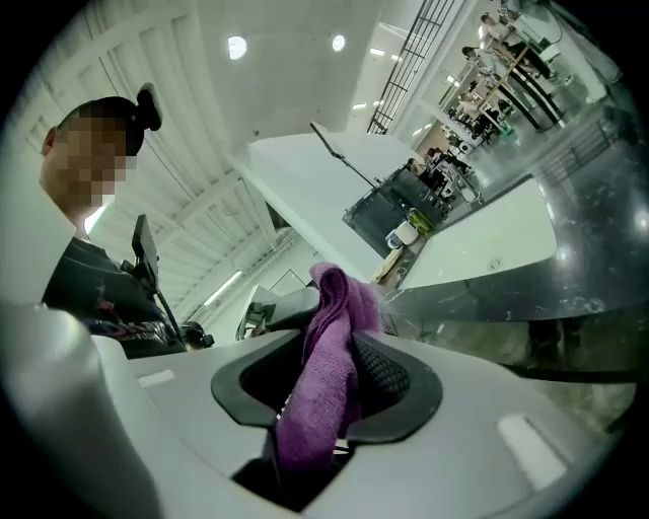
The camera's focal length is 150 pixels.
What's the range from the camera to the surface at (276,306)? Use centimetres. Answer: I'd estimate 15.0 centimetres.
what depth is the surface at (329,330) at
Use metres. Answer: Close to 0.090 metres.
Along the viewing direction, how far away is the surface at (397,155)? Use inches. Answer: 114.8 inches from the camera.
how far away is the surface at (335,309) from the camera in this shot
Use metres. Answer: It's 0.096 metres away.
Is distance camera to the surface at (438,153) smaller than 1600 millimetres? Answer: No
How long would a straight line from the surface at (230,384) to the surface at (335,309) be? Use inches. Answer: About 2.7 inches.
